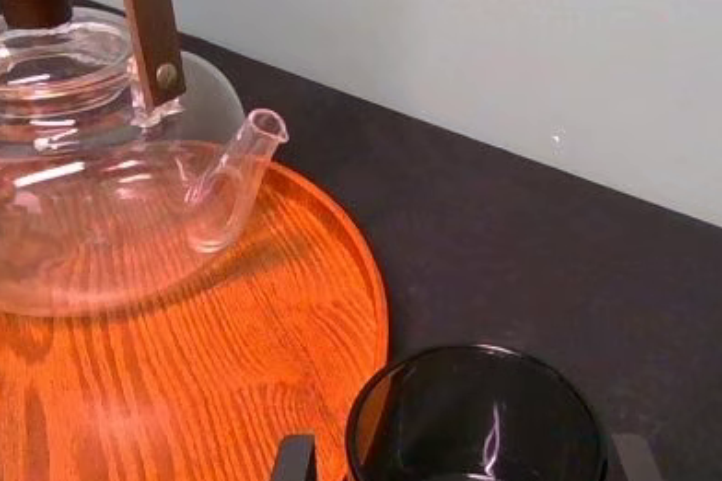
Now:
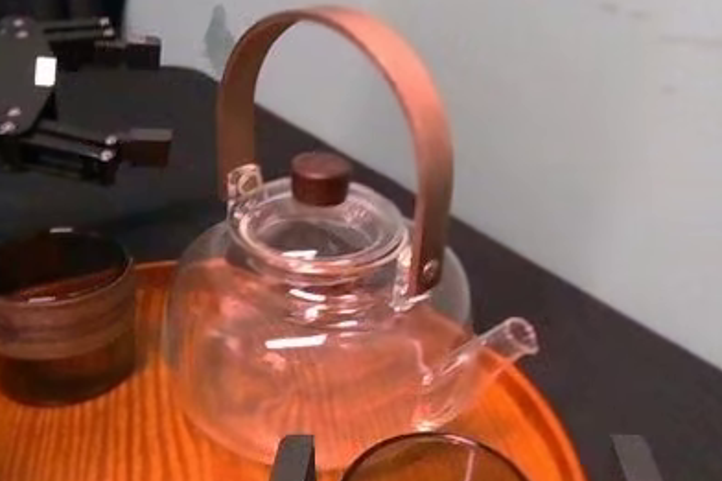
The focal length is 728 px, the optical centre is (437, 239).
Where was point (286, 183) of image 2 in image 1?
[8, 16]
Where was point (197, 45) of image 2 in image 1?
out of view
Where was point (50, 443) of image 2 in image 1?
out of view
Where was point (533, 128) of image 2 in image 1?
out of view
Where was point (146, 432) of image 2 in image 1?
out of view
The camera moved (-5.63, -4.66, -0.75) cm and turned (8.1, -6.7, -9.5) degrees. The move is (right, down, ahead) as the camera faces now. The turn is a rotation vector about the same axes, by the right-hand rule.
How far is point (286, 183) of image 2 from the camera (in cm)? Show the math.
Match in image 1: (8, 16)
Lens distortion: small
Without the rotation = (8, 16) rotated by (-8.1, 6.7, 9.5) degrees = (158, 79)
Shift in x = 158 − 286 = -128 px
Pixels from centre = 158 − 437 = -279 px
Depth = (focal length × move right − pixels from centre × move ahead) / shift = (728 × (-5.63) − (-279) × (-0.75)) / (-128) = (-4098.64 − 209.25) / (-128) = -4307.89 / (-128) = 33.7 cm
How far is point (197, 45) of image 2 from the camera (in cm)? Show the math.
Match in image 1: out of view, so can't triangulate
Depth ≈ 84.6 cm
